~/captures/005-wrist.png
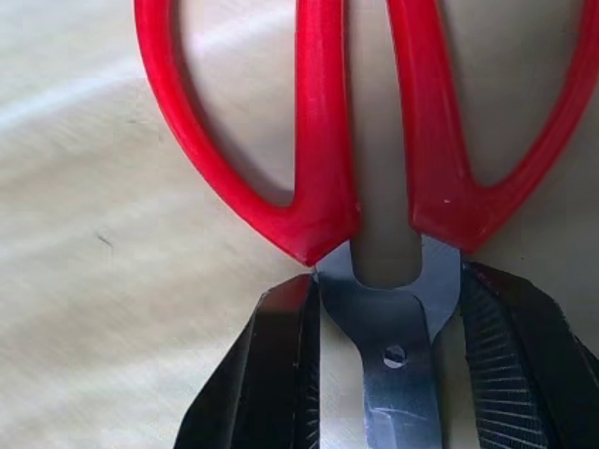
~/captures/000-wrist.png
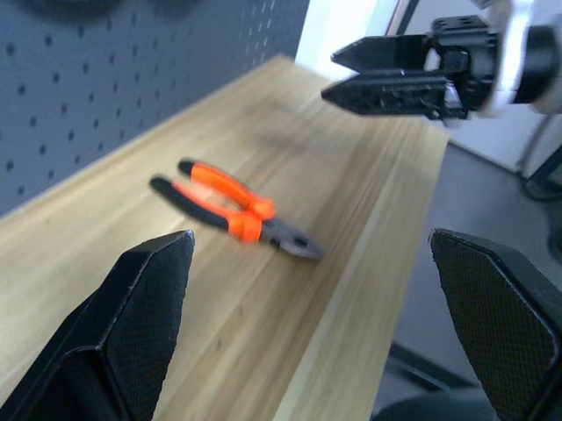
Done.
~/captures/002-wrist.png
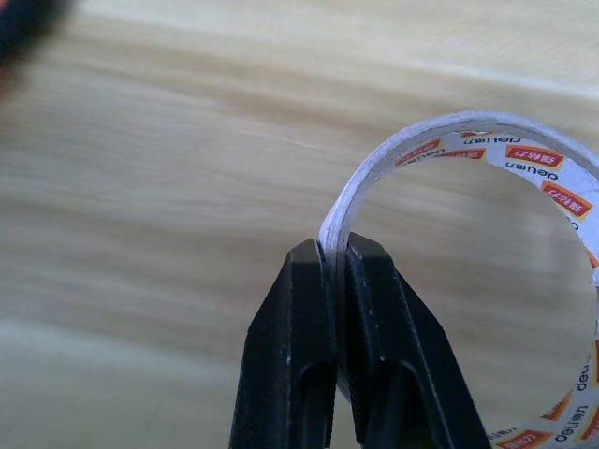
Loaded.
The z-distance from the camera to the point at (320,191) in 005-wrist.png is 4.1 inches.
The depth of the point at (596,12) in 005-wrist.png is 3.9 inches.
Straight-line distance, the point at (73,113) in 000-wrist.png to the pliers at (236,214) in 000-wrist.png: 5.7 inches.
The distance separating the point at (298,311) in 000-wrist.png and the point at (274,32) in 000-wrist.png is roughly 15.7 inches.
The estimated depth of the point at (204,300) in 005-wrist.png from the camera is 4.5 inches.
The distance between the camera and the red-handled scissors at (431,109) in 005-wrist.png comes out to 4.2 inches.
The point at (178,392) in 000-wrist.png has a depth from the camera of 8.1 inches.
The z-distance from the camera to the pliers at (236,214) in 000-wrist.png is 11.1 inches.
